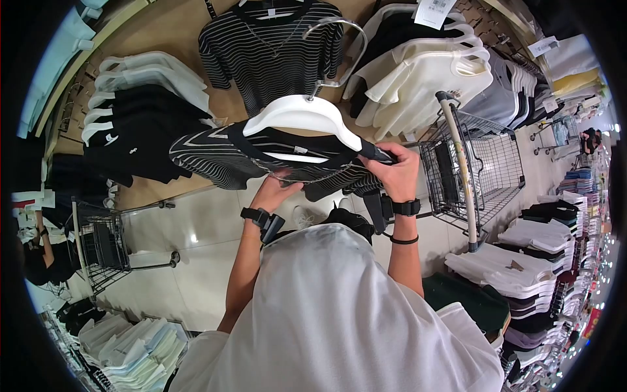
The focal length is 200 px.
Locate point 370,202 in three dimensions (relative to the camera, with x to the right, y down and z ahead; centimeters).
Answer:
(8.6, 1.9, 32.6)

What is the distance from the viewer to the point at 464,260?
96.4cm

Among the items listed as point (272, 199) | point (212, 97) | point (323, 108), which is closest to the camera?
point (323, 108)

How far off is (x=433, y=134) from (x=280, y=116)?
2.907ft

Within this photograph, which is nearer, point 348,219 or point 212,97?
point 348,219

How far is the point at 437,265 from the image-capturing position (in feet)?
4.694

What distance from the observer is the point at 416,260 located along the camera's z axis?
336 mm

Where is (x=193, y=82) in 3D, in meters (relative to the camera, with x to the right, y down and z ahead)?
(-0.473, -0.412, 0.568)

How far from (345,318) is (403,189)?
208 mm

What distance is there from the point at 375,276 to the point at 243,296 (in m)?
0.237

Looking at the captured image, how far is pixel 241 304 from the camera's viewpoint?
29.7 cm

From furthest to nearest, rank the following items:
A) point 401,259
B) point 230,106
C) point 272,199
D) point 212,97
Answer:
1. point 230,106
2. point 212,97
3. point 272,199
4. point 401,259

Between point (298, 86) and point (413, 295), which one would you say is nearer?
point (413, 295)

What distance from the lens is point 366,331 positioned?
18.3 cm

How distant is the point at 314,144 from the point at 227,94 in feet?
2.732

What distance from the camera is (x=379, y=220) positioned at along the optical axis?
12.88 inches

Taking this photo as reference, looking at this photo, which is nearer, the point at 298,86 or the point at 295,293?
the point at 295,293

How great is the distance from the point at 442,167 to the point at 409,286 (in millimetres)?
691

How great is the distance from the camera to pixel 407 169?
29.0 centimetres

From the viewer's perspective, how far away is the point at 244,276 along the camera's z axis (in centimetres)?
33.9

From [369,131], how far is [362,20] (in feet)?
2.902

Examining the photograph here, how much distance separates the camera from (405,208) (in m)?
0.305

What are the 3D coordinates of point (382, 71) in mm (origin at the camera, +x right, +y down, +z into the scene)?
(226, -421, 593)
